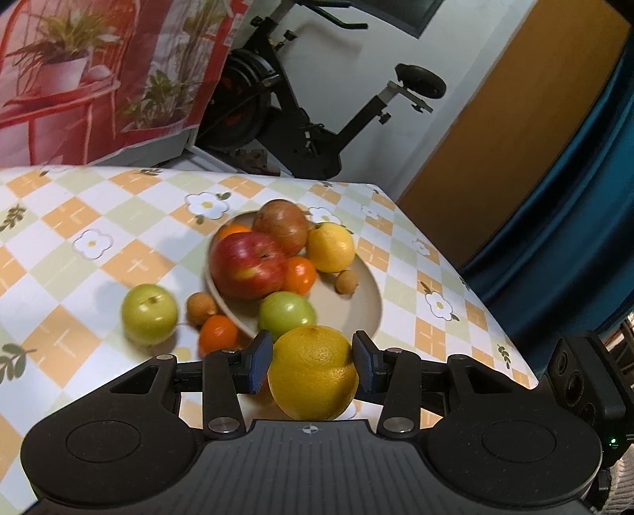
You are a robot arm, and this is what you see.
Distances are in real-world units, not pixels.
The distance separating the point at (320, 27) and the point at (79, 374) is roughly 1431 millimetres.
Looking at the point at (79, 374) and the point at (102, 347), the camera sits closer to the point at (79, 374).
In the real scene, the point at (207, 81) and the point at (232, 456) are separated by 1168 millimetres, point to point.
From the viewpoint of this photo, the point at (292, 276) is 260 millimetres away.
Depth comparison of the point at (232, 456) and the point at (207, 81): the farther is the point at (207, 81).
The camera's distance to the point at (320, 27) comes out to 995 millimetres.
